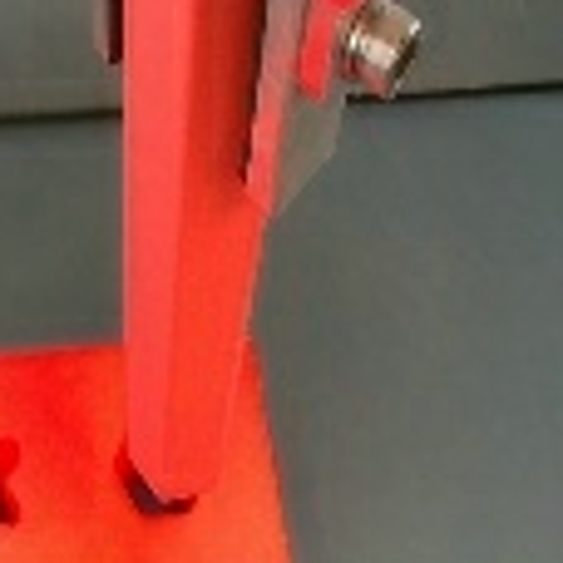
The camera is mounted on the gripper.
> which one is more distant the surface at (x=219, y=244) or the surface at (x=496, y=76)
surface at (x=496, y=76)
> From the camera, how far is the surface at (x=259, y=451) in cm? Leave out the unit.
31.2
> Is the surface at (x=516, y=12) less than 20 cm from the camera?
No.
